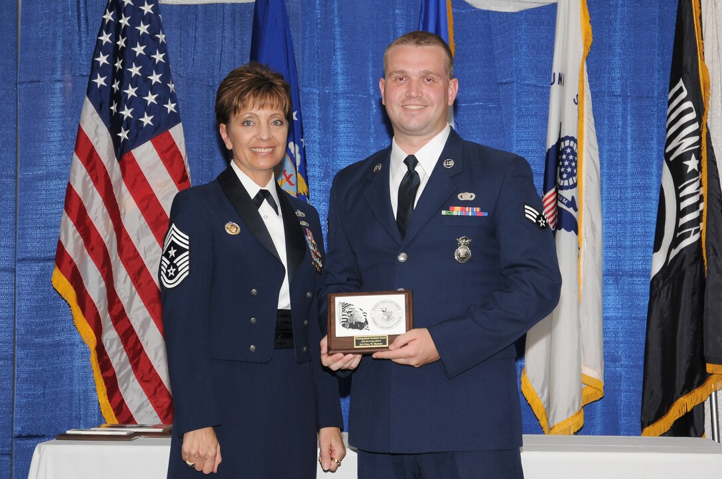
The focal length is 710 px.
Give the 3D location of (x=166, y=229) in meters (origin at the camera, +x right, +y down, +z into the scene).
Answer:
(-1.10, -0.06, 3.97)

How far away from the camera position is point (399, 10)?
169 inches

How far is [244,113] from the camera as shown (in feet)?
8.17

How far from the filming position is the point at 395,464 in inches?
80.6

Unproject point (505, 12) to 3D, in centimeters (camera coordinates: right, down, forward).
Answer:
(87, -137, 428)

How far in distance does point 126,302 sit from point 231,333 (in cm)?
188

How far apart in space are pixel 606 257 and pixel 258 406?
268 cm

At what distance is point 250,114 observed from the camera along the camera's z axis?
249 cm

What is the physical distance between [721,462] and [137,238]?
308 cm

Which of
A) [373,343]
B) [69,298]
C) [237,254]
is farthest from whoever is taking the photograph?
[69,298]

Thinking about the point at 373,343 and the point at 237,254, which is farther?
the point at 237,254

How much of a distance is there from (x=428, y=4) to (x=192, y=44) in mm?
1454

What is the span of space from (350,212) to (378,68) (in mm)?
2219

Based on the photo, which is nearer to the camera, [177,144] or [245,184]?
[245,184]

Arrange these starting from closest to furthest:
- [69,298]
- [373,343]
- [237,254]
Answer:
[373,343], [237,254], [69,298]

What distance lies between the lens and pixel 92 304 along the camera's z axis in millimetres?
3939

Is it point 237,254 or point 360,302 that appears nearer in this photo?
point 360,302

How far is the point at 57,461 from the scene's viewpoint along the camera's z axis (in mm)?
3051

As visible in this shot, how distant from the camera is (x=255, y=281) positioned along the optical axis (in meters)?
2.33

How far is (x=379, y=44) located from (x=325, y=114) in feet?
1.75

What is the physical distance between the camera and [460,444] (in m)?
1.95

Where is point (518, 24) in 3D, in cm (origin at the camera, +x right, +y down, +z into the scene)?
(96, -131, 428)

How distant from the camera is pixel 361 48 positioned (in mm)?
4297
